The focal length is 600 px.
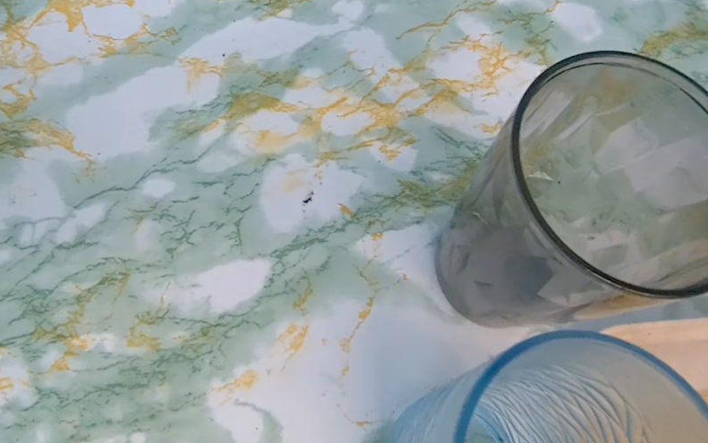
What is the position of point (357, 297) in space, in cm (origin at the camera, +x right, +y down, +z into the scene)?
(0.1, 3.6, 32.9)

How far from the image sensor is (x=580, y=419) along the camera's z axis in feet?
0.828

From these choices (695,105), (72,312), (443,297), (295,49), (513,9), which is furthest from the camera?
(513,9)

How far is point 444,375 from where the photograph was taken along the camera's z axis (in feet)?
1.069

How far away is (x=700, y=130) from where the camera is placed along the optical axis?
0.764 feet

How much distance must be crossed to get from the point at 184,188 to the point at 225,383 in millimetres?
101

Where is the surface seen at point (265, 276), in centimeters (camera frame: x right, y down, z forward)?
(-4.8, 2.6, 32.4)

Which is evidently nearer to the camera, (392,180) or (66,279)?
(66,279)

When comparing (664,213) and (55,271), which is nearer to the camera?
(664,213)

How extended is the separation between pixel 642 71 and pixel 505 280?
8.8 centimetres

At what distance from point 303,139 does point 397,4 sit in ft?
0.365

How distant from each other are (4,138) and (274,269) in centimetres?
17.3

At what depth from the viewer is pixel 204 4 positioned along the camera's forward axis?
36.6 cm

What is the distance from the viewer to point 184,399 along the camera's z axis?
0.985 feet

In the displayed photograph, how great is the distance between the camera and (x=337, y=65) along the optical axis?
14.46 inches

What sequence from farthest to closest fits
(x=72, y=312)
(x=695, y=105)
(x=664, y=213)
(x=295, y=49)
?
(x=295, y=49)
(x=72, y=312)
(x=664, y=213)
(x=695, y=105)

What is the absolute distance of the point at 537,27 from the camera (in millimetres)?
399

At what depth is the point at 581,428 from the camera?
254 millimetres

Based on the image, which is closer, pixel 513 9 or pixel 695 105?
pixel 695 105

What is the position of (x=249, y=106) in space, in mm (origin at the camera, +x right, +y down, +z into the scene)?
(-63, -66, 351)

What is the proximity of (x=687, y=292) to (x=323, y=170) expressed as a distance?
19.3 centimetres

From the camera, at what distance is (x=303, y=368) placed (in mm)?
314
